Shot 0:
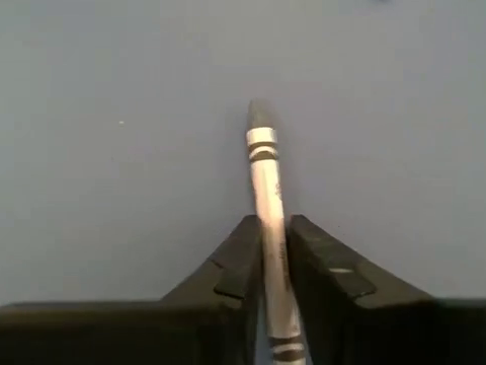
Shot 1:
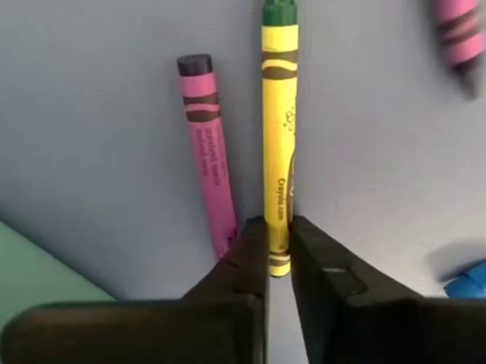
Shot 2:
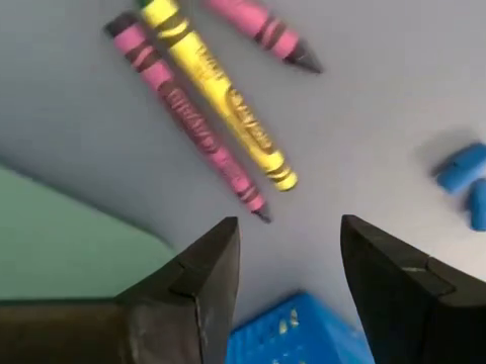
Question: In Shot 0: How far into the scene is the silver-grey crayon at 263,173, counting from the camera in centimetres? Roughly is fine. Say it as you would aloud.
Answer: ten centimetres

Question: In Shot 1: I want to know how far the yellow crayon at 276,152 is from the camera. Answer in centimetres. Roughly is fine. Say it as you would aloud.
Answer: nine centimetres

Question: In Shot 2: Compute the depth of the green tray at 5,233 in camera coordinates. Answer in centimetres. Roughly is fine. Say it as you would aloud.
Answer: thirteen centimetres

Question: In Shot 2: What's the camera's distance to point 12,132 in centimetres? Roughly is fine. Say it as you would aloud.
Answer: eleven centimetres

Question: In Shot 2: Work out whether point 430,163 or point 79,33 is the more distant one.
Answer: point 430,163

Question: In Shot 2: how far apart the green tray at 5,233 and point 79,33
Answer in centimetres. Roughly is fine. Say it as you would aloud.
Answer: nine centimetres

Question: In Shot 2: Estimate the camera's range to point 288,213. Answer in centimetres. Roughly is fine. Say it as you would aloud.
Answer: fifteen centimetres

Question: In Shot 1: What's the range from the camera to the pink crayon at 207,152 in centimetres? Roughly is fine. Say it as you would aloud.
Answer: eight centimetres

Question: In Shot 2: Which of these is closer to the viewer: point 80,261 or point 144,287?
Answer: point 144,287

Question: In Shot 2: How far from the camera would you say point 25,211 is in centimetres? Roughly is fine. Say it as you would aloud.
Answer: thirteen centimetres

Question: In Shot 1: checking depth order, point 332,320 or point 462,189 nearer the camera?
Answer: point 332,320

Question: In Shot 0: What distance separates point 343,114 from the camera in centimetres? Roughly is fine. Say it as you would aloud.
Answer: twelve centimetres

